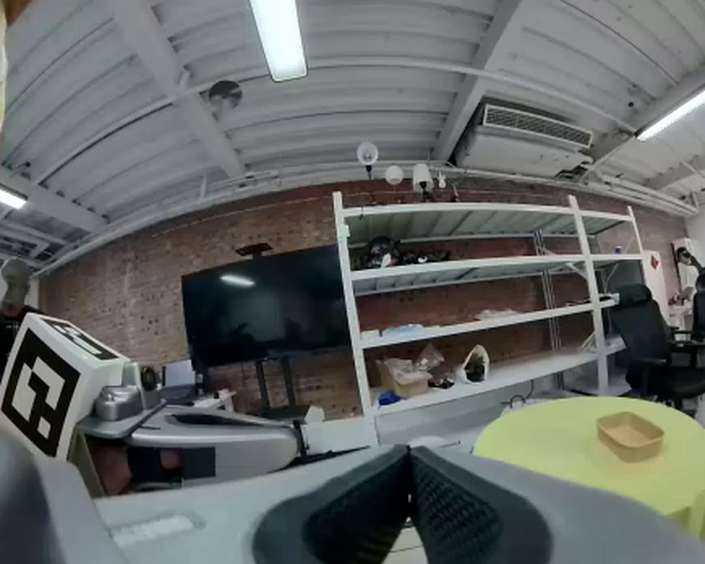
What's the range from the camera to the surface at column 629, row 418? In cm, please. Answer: Maybe 29.9 centimetres.
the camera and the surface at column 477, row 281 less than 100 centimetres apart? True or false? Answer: False
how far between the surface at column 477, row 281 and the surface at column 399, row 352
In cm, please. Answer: Straight line: 102.9 centimetres.
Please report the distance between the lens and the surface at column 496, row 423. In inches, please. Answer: I'd estimate 23.2 inches.
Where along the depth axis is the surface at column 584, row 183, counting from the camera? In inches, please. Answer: The depth is 86.3 inches.
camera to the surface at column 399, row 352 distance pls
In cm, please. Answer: Close to 205.4 centimetres.
